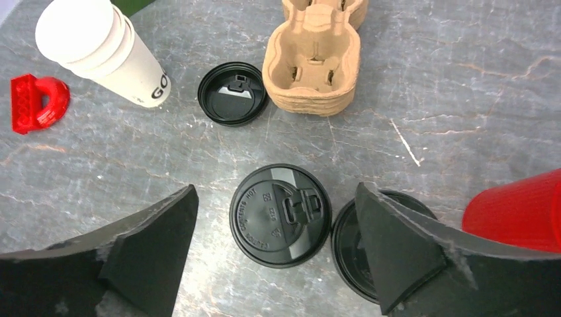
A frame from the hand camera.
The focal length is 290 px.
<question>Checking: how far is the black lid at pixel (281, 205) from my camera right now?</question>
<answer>240 millimetres.</answer>
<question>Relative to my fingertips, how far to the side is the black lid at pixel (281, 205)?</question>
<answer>Right: 4 millimetres.</answer>
